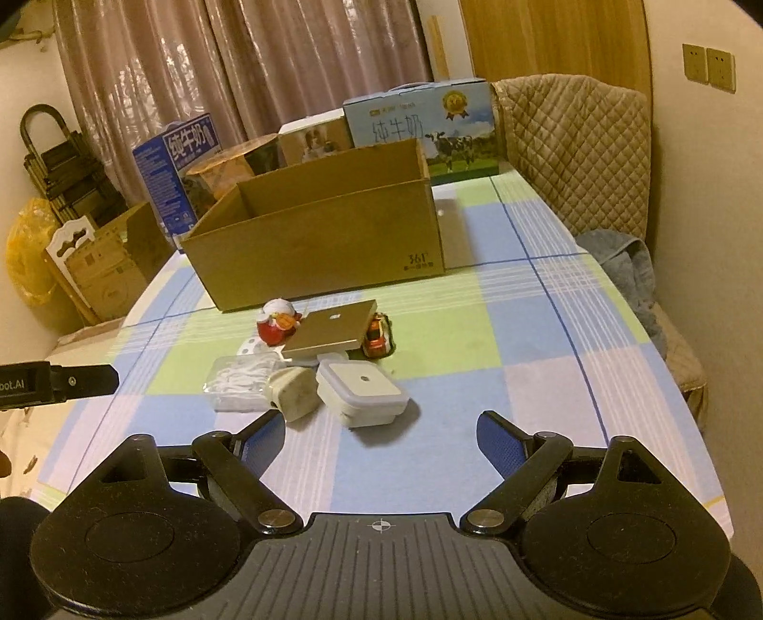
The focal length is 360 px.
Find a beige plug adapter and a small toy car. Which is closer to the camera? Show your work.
Beige plug adapter: at (296, 390), depth ≈ 30.3 cm
Small toy car: at (376, 334), depth ≈ 35.7 cm
Depths: 30.3 < 35.7
Closer to the camera: beige plug adapter
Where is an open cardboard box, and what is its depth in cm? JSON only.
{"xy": [324, 243], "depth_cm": 40.9}
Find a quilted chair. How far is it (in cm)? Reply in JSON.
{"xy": [577, 152], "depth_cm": 65.2}
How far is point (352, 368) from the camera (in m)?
0.299
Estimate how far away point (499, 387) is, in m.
0.297
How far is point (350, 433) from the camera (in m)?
0.297
